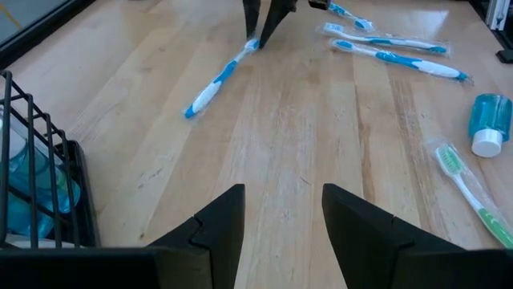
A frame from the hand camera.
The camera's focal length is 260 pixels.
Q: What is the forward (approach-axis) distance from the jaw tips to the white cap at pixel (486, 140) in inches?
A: 5.8
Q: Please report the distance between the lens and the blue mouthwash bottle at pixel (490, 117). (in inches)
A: 10.8
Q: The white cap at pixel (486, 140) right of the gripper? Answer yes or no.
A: yes
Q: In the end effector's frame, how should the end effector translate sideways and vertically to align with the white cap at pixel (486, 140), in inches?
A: 8.6 to the right, 1.0 down
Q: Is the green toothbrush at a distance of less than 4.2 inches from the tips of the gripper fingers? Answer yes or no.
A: no
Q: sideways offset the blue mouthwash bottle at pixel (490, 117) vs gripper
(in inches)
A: 9.4 to the right
